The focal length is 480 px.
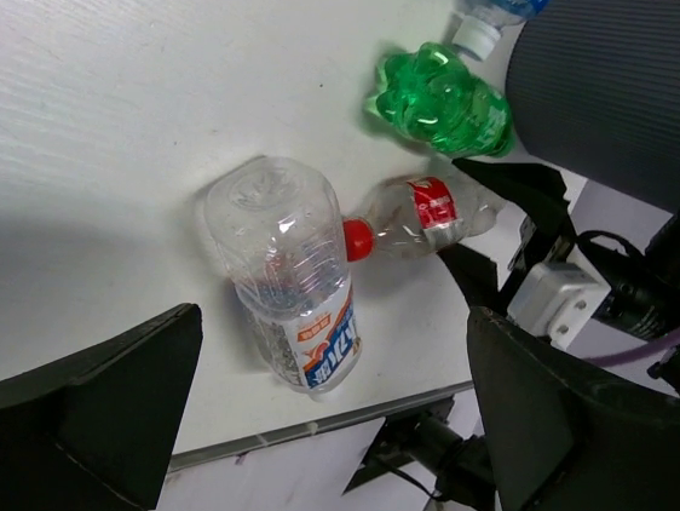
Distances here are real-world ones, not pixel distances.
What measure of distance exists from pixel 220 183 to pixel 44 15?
108 millimetres

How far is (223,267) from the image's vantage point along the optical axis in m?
0.301

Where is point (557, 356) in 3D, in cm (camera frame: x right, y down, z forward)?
(4.6, 2.2, 10.0)

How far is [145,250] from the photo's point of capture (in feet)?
0.844

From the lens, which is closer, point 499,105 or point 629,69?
point 499,105

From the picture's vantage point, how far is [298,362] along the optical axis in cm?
30.0

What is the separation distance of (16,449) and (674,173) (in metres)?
0.460

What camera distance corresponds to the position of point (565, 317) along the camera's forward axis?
277 millimetres

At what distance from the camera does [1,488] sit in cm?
6.7

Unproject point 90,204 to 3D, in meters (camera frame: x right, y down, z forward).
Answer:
(-0.118, -0.024, 0.226)

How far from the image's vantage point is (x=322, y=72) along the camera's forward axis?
0.956 feet

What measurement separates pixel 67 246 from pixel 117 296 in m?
0.041

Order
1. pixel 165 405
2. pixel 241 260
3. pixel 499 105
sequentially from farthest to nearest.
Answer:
pixel 499 105
pixel 241 260
pixel 165 405

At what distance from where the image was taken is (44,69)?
0.629ft

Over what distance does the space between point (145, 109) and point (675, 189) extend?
1.356 feet

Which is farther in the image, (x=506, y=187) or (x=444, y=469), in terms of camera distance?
(x=444, y=469)

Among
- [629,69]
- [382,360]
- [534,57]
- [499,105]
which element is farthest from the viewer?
[382,360]

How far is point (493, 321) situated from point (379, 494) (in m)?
0.647

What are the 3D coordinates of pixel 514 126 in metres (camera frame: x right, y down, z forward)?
(0.184, -0.136, 0.497)

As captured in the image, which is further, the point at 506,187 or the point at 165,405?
the point at 506,187

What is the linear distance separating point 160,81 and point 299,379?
194mm

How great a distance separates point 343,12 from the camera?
0.283 meters

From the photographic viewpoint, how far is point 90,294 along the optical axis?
0.245 meters
